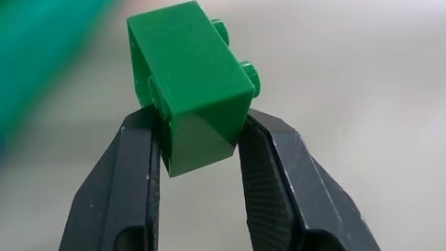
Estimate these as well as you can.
Measure longest side of the green block at (191,83). Reply in plain English. -> About 4 cm.
Let me know the depth of the green block at (191,83). Reply in plain English. -> Looks like 8 cm.
